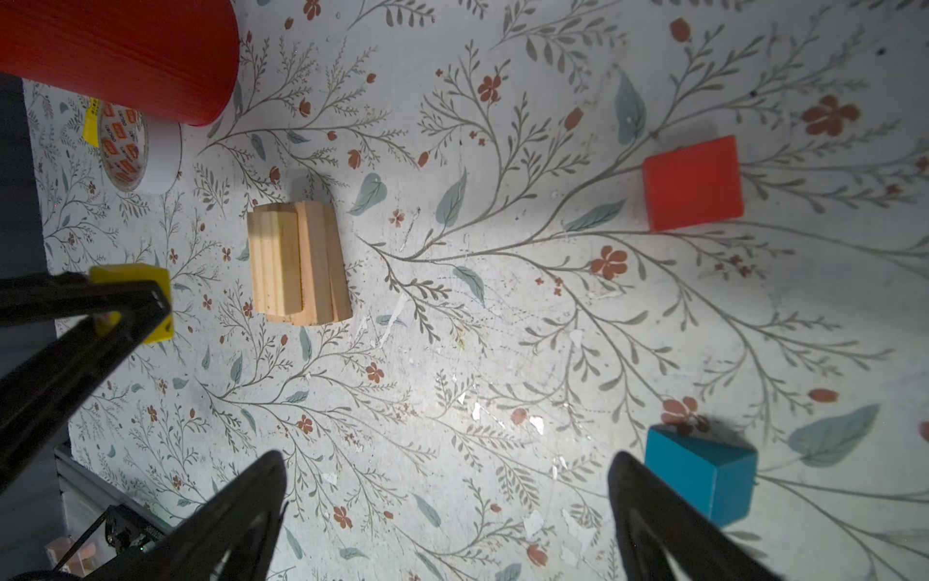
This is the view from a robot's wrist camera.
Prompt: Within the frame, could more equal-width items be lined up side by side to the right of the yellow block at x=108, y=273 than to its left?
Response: yes

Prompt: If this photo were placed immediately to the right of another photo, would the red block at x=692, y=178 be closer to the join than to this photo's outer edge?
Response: no

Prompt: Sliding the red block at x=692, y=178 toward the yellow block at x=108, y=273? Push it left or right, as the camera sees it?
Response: left

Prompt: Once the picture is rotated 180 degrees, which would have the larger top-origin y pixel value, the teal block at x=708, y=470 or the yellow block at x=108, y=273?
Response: the yellow block

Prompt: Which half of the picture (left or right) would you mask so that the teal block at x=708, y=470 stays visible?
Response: left

